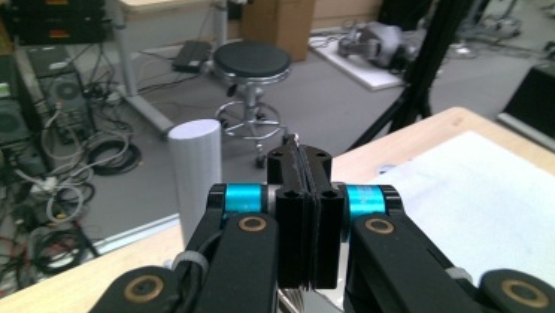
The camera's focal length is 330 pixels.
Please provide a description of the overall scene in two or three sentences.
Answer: A black gripper with bright blue cylindrical parts is positioned above a light wooden surface, beside a white cylinder and a large white sheet. Beyond it is a grey floor with a round black stool on a metal base, numerous tangled cables and electronic equipment. The setting resembles a laboratory or workshop.
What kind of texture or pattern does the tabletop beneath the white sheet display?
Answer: A pale wood finish
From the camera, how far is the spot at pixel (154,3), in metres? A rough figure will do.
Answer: 1.1
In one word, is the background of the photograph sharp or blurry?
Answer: Blurry
